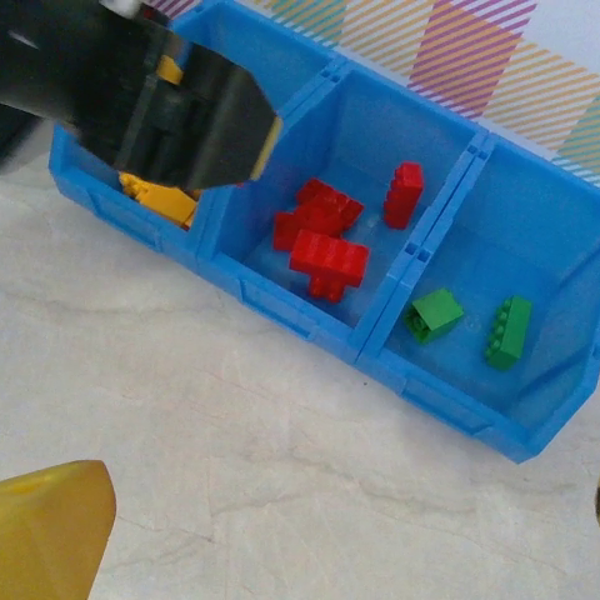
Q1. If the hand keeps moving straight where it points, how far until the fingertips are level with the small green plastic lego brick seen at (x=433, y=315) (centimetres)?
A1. 31.5

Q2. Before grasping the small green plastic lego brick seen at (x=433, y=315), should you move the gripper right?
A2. yes

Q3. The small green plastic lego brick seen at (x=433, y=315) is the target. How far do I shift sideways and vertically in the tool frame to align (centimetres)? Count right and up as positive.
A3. 7.2, -13.0

